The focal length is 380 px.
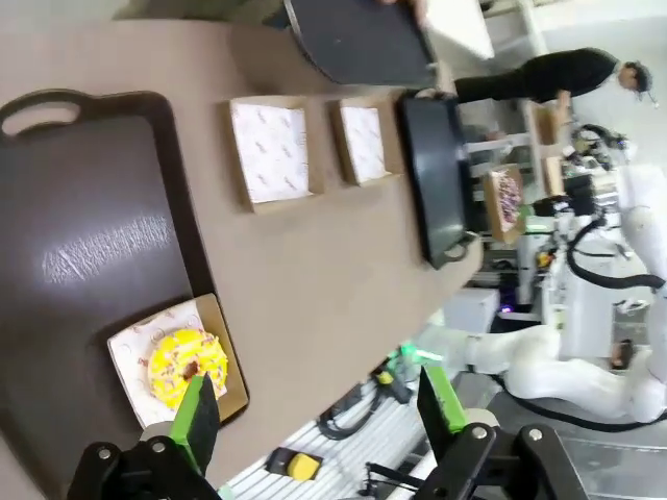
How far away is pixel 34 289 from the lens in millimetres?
282

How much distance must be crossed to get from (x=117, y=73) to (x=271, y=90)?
0.22 m

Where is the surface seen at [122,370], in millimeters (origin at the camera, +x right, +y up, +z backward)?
(-199, -110, -321)

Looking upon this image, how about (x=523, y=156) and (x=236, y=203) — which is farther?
(x=523, y=156)

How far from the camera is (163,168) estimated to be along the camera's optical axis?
0.38 metres

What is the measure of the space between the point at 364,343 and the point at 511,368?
0.46m

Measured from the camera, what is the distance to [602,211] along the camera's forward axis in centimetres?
62.0

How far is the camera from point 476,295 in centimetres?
224.6

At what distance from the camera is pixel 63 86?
0.29 metres

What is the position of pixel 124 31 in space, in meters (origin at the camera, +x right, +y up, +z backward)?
(-0.233, 0.260, -0.336)

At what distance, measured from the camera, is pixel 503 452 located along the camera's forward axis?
0.09 m

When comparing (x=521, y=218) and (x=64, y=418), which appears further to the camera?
(x=521, y=218)

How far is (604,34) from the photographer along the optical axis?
255.5cm

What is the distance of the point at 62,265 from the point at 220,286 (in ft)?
0.63

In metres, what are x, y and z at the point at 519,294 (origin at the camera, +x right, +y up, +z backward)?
(1.404, -0.267, -2.508)

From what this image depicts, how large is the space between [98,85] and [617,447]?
12.679ft

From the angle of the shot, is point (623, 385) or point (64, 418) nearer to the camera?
point (64, 418)

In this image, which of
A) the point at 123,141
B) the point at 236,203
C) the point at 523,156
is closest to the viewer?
the point at 123,141

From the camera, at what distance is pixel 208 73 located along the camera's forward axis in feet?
1.39

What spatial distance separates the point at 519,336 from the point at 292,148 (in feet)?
2.50

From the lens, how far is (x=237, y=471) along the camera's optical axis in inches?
17.61

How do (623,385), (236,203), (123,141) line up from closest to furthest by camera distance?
(123,141)
(236,203)
(623,385)

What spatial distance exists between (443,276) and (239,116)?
0.62 metres
